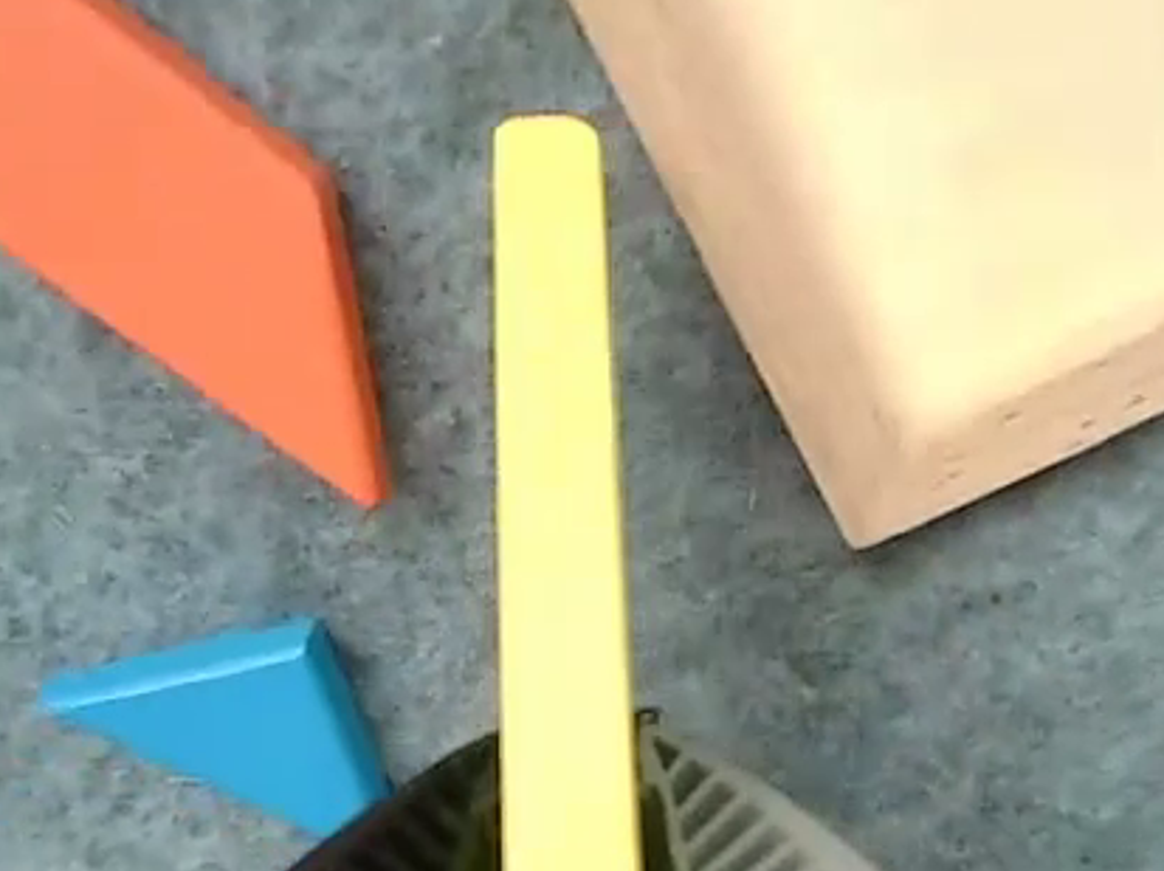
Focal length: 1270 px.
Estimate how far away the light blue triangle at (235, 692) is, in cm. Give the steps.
True size ~ 2.1 cm
Opposite edges: (197, 781), (265, 626)
Size in pixels = sqrt((265 - 197)**2 + (781 - 626)**2) = 169 px
Depth = focal length * true size / size in pixels = 1270 * 2.1 / 169 = 15.8 cm
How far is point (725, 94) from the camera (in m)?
0.12
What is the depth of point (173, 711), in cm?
14.9
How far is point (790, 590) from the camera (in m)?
0.15
